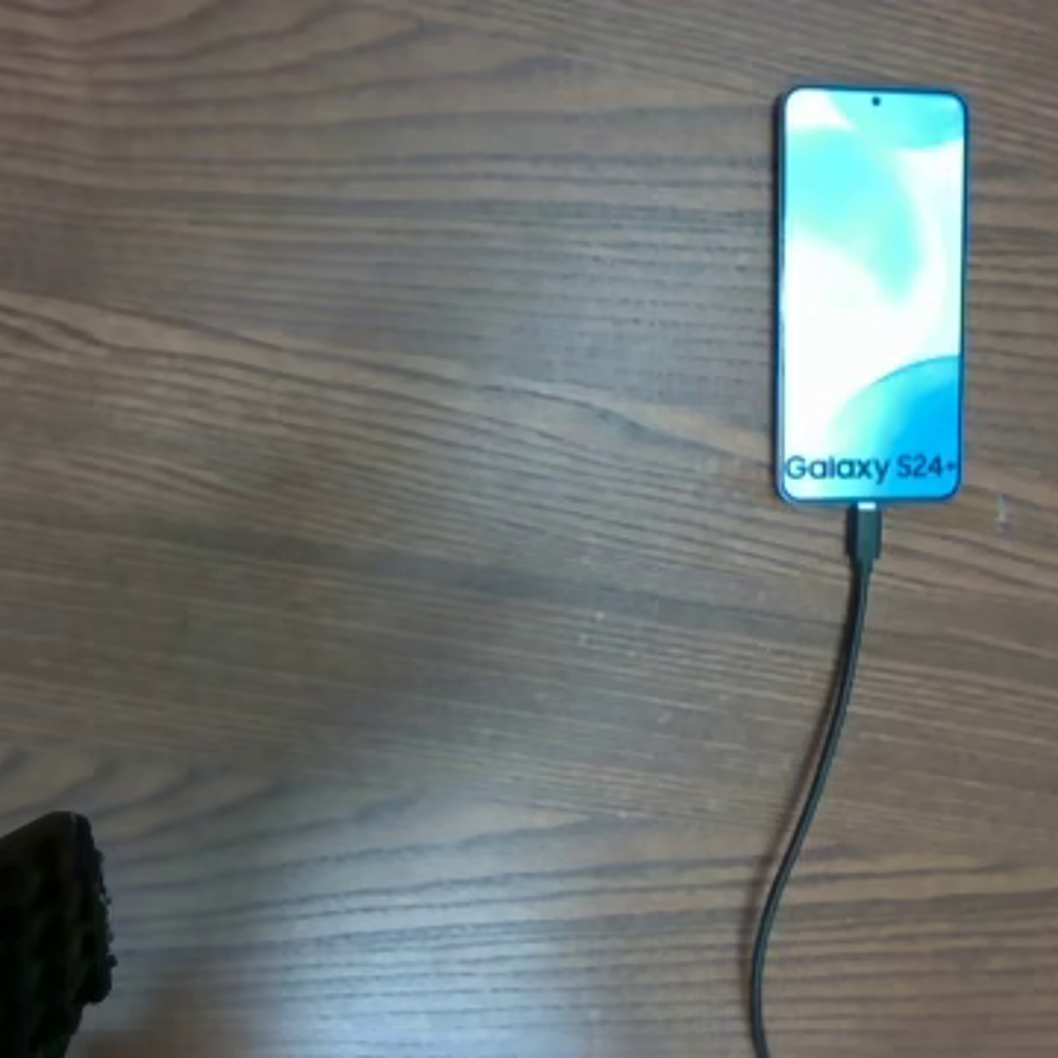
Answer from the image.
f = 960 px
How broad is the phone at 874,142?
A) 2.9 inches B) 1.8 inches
A

